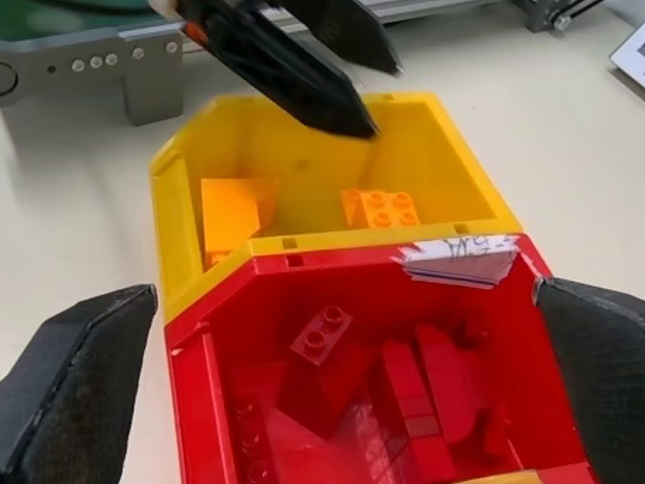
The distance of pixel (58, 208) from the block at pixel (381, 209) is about 19.6cm.
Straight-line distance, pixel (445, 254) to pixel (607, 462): 17.0cm.
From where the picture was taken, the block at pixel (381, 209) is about 33.3cm away.
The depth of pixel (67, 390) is 6.5cm.
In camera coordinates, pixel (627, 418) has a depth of 7.7cm.
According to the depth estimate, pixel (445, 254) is 24.9cm from the camera.
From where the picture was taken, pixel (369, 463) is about 26.0cm away.
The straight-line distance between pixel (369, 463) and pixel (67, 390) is 22.0cm.
